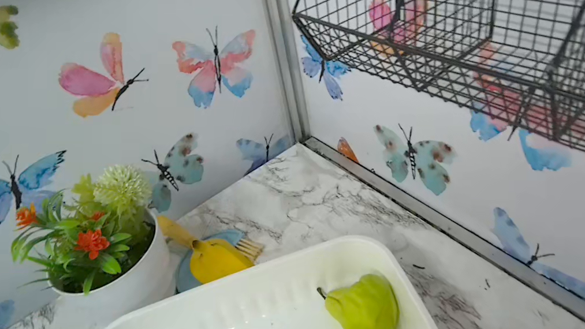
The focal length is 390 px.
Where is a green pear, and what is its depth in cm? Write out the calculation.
Pixel: (361, 304)
Opposite edges: (342, 325), (395, 297)
Span in the image = √((395 − 342)² + (325 − 297)²) = 60 px
Actual span ≈ 6.4 cm
Distance = focal length × actual span ÷ span in the image = 390 × 6.4 ÷ 60 = 41.6 cm
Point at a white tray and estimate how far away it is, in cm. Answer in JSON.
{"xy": [249, 328], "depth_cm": 47.5}
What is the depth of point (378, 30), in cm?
51.3
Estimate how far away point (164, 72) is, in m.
0.60
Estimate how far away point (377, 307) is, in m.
0.41
